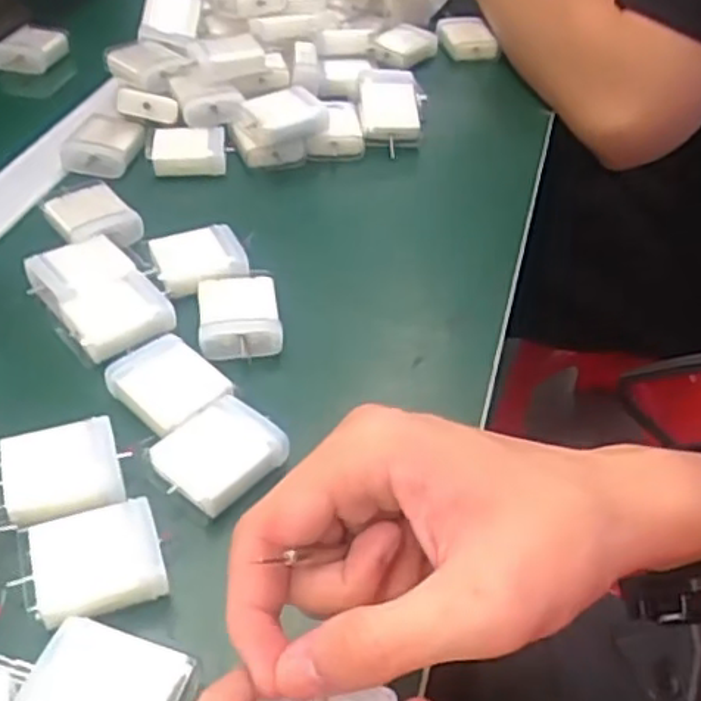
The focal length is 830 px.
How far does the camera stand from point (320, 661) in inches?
8.81

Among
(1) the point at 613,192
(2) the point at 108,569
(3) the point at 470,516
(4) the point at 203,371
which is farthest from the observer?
(1) the point at 613,192

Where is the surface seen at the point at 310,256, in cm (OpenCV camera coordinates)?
(-2.4, -5.5, 48.7)

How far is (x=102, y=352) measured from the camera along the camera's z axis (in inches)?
16.09

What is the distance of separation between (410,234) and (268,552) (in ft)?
1.075

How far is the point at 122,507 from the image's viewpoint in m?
0.332

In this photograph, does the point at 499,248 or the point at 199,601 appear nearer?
the point at 199,601

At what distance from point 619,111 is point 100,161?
14.38 inches

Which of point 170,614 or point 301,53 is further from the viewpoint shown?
point 301,53

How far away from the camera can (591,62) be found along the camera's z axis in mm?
605

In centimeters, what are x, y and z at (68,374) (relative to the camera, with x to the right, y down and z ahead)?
(-14.2, 1.2, 41.4)

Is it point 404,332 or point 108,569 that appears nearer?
point 108,569

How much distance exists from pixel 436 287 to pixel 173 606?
25.2 cm

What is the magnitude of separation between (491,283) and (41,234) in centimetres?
26.6

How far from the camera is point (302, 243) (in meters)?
0.500

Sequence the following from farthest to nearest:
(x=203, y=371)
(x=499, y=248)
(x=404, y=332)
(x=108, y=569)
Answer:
(x=499, y=248) → (x=404, y=332) → (x=203, y=371) → (x=108, y=569)

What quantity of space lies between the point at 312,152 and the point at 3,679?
400 millimetres

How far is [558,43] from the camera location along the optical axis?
63.7cm

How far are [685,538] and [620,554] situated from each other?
1.20 inches

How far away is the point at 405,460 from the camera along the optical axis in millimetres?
241

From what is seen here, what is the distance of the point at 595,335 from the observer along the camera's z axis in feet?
2.885

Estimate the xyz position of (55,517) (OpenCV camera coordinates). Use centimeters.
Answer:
(-11.9, 6.8, 33.2)

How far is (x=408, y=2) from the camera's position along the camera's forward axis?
749mm
